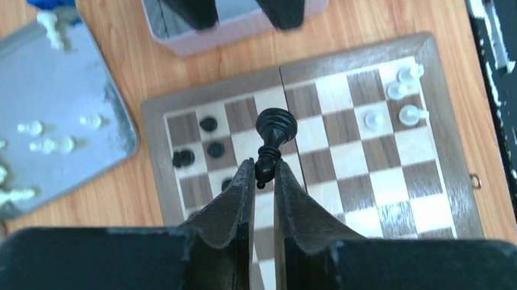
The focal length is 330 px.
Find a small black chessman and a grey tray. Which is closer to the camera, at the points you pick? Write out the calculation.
Small black chessman: at (275, 120), depth ≈ 15.0 cm
Grey tray: at (27, 82), depth ≈ 36.8 cm
Depths: 15.0 < 36.8
Closer to the camera: small black chessman
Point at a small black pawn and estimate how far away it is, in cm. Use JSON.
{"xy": [208, 123], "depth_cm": 31.2}
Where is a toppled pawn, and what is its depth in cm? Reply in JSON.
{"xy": [411, 114], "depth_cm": 29.0}
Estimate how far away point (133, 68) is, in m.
0.355
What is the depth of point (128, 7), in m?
0.357
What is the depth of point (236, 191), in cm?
10.4
